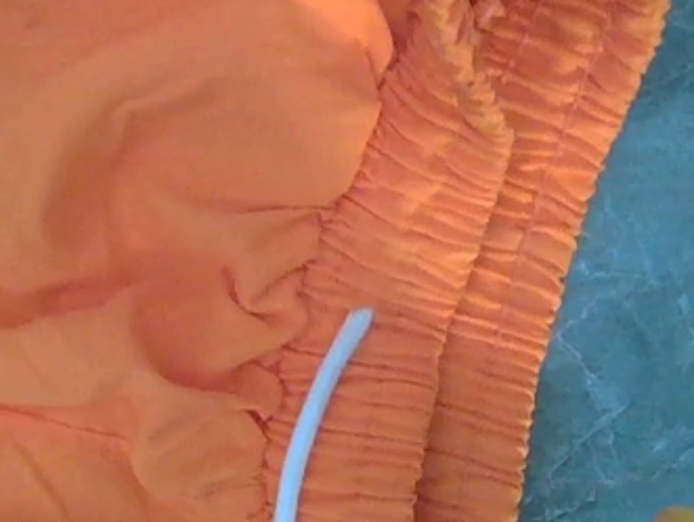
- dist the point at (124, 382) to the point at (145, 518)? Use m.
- about 0.039 m
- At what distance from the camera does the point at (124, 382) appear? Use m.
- about 0.215 m
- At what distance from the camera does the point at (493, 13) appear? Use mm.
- about 214 mm
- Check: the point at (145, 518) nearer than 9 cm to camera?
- no
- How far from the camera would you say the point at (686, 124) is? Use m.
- about 0.221 m
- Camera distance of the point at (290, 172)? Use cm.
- about 22.6 cm
